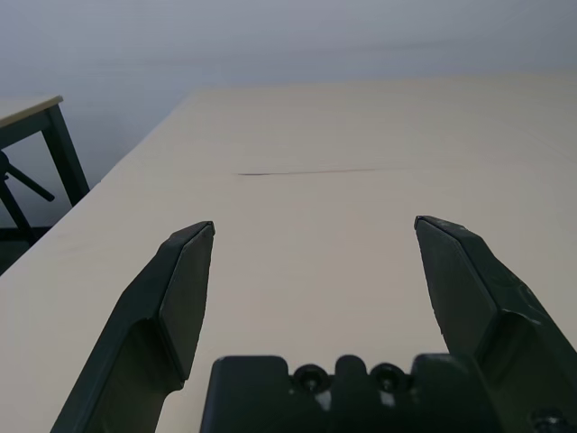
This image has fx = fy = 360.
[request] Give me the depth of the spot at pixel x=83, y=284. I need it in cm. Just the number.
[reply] 27
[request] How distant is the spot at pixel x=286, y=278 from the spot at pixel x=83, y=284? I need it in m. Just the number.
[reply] 0.16
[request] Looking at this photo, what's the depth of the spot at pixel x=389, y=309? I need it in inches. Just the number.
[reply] 9
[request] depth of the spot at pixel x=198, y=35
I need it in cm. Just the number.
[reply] 108
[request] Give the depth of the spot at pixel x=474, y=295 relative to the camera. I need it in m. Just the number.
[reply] 0.08
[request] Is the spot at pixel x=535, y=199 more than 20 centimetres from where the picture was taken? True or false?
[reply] True.
